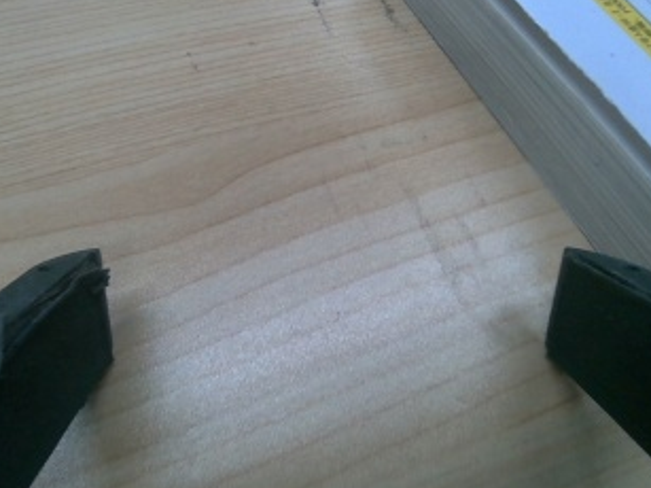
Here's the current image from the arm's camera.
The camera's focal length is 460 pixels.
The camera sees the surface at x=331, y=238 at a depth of one hundred eleven millimetres.
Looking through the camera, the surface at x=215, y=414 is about ninety-one millimetres away.
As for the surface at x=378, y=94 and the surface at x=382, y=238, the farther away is the surface at x=378, y=94.
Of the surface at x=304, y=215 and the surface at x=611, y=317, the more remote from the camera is the surface at x=304, y=215.
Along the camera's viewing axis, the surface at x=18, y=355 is fifty-seven millimetres out.
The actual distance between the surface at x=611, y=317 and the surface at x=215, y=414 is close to seventy-two millimetres.
